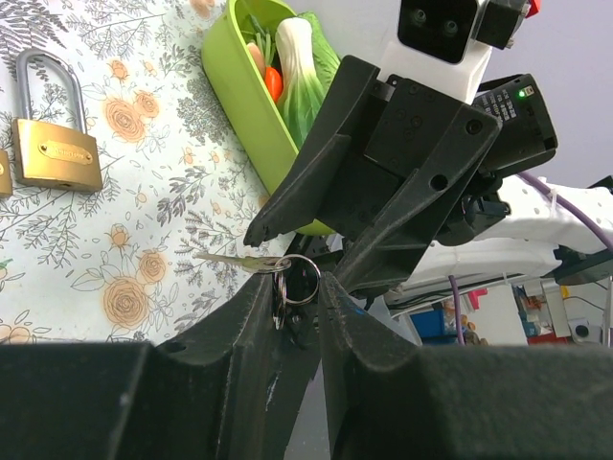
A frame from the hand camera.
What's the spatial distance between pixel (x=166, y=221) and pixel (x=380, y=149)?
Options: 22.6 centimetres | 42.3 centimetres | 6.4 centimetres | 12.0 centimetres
22.6 centimetres
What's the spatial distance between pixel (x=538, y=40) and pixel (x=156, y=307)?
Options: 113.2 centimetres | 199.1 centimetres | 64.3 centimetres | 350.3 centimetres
64.3 centimetres
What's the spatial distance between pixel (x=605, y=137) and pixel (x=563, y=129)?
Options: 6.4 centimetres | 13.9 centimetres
6.4 centimetres
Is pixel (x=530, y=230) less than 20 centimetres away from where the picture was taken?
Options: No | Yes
No
